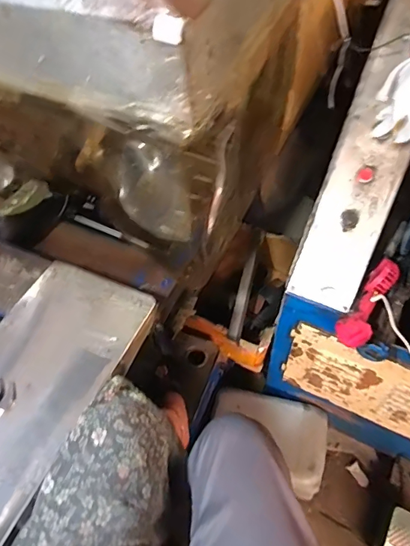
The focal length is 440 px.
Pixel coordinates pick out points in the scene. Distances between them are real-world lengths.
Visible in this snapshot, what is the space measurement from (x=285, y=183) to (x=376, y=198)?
67.8cm

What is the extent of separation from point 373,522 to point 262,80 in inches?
45.75

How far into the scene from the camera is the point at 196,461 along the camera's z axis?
2.160 ft

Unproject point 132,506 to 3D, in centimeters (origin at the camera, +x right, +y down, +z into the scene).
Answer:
(-9.1, 29.3, 56.3)

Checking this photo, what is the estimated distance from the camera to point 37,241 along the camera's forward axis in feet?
3.048

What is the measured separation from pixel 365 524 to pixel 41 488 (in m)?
1.003

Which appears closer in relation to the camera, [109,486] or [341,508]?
[109,486]

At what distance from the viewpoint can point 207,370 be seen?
45.57 inches

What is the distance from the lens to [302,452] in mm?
1163

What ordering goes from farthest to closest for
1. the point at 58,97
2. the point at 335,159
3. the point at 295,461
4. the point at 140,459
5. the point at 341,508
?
the point at 341,508 → the point at 295,461 → the point at 335,159 → the point at 58,97 → the point at 140,459

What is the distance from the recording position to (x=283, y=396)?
1.278m

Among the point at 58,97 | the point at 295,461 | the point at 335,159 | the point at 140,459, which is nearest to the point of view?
the point at 140,459

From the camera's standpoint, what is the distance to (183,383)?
1.119 m

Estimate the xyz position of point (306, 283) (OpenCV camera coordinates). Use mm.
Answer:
(207, 20, 916)

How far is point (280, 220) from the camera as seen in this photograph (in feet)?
5.102

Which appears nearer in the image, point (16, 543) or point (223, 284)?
point (16, 543)

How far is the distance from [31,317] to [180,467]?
1.118ft

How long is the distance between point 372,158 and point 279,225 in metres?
0.692

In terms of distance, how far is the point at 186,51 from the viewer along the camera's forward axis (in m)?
0.520

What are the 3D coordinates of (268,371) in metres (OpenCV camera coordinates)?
(0.174, 0.269, 1.235)

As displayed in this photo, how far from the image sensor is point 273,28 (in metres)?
0.740

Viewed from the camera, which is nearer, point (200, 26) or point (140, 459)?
point (200, 26)

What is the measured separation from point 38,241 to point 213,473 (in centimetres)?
59.1
